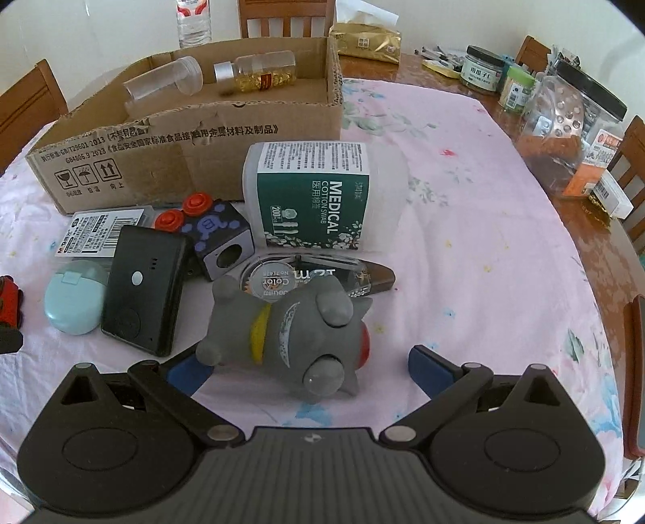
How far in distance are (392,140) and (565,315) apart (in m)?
0.22

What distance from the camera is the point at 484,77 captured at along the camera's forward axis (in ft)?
1.18

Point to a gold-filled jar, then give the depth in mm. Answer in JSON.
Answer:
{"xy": [258, 72], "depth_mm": 270}

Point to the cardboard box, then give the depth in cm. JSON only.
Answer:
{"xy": [181, 141], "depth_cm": 15.6}

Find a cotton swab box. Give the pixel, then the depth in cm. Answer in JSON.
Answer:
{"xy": [318, 201], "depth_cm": 14.5}

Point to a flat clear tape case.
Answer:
(322, 270)

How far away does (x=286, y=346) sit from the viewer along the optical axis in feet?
0.34

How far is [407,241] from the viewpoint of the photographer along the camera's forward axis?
0.19m

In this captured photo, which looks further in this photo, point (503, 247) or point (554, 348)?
point (503, 247)

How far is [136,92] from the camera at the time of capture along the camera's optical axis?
0.23 m

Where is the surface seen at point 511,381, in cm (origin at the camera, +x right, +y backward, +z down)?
(6.4, -7.7, 3.4)

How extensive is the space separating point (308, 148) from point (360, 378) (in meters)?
0.12

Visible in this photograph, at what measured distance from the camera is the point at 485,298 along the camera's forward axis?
16.9 centimetres

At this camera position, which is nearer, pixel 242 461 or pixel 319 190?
pixel 242 461

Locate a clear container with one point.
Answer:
[564, 120]

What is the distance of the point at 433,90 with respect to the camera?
13.84 inches

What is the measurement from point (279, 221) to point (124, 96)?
293 millimetres

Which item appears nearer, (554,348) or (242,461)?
(242,461)

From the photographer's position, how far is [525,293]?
0.563ft

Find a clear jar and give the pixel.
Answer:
(165, 84)

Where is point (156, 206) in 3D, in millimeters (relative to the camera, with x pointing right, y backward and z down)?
(-119, -201, -53)

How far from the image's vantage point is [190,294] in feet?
0.55

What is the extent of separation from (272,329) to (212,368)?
0.05m
